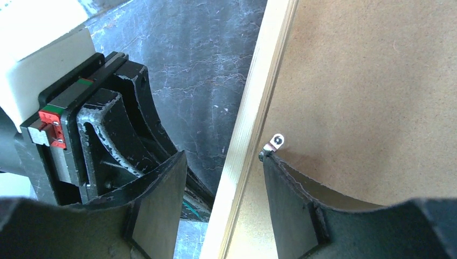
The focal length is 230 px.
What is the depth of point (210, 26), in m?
0.194
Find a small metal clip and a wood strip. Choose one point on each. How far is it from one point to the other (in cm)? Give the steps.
Small metal clip: at (273, 145), depth ≈ 15.0 cm
Wood strip: at (251, 131), depth ≈ 15.0 cm
Gap across the image ≈ 1.7 cm
Depth gap = 15.0 − 15.0 = 0.0 cm
Total distance = √(gap across the image² + depth gap²) = √(1.7² + 0.0²) = 1.7 cm
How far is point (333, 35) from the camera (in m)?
0.131
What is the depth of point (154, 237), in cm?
8.4
